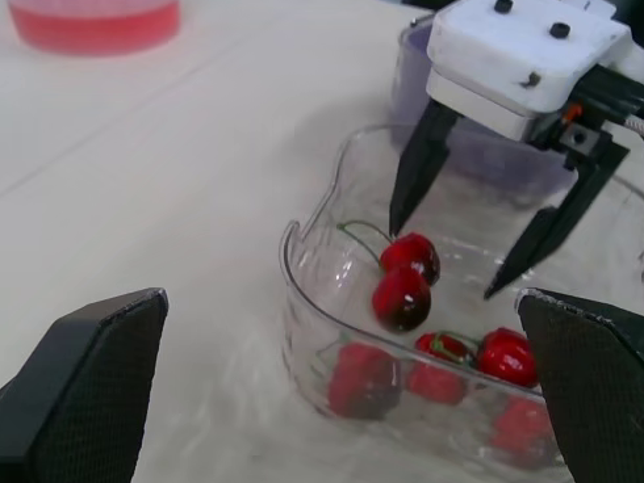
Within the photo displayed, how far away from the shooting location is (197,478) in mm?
195

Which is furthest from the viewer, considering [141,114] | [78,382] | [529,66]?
[141,114]

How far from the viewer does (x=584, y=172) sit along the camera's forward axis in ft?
0.677

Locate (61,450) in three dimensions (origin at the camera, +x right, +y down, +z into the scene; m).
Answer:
(-0.031, 0.024, 0.057)

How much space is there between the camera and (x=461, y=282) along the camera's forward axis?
298mm

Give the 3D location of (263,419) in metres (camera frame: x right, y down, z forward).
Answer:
(-0.025, 0.077, 0.218)

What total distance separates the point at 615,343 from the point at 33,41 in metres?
0.542

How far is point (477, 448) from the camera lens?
0.717ft

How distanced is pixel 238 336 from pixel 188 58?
0.339 metres

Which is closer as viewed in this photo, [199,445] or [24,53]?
[199,445]

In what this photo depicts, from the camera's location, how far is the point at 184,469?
0.647ft

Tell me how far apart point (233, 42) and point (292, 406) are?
41.5 centimetres

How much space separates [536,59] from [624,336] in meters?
0.099

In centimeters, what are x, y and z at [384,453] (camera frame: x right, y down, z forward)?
(2.6, 8.8, 21.2)

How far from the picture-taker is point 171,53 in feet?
1.634

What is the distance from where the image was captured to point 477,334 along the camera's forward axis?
10.65 inches

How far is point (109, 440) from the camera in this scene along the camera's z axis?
6.9 centimetres

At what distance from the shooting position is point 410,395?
217 mm

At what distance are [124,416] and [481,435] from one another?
0.181m

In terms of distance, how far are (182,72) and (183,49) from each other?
54 millimetres

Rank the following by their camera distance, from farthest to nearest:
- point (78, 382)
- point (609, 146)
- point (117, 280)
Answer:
point (117, 280)
point (609, 146)
point (78, 382)

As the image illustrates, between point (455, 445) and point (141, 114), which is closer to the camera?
point (455, 445)

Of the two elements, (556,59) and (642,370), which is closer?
(642,370)
